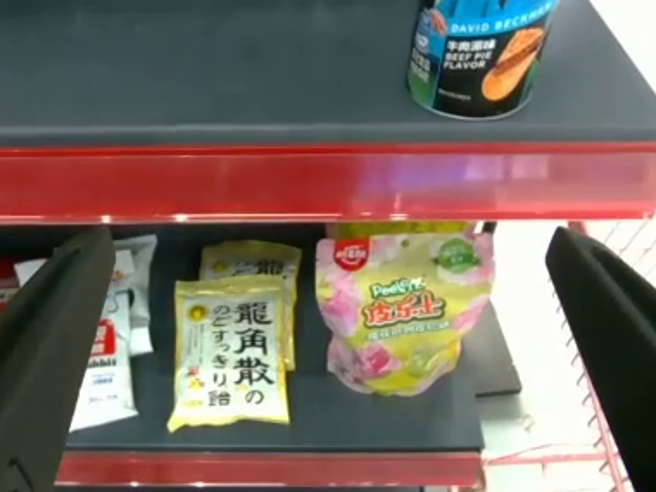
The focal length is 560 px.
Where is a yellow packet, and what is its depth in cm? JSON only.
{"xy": [235, 334], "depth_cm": 71.8}
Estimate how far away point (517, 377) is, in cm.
130.5
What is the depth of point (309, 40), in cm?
34.7
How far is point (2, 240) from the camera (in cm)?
81.2
